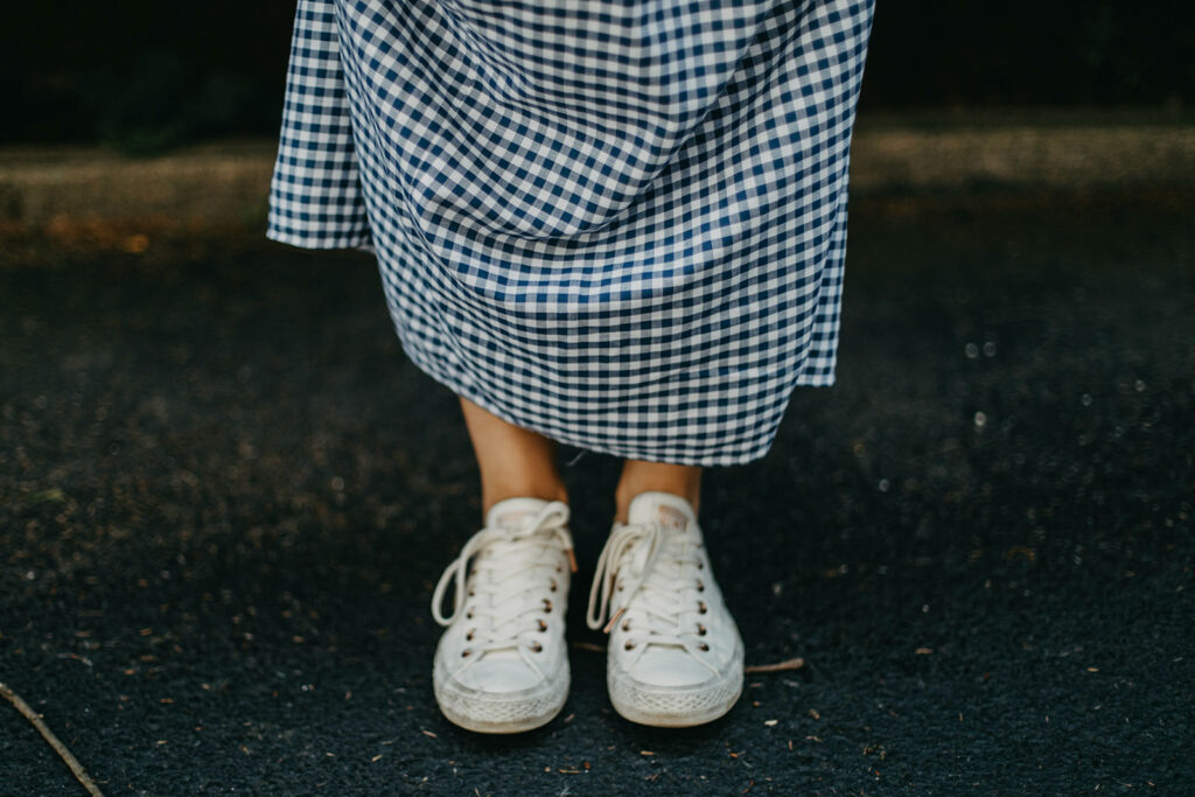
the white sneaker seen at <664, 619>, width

0.11 m

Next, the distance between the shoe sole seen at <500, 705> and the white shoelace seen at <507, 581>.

0.11 m

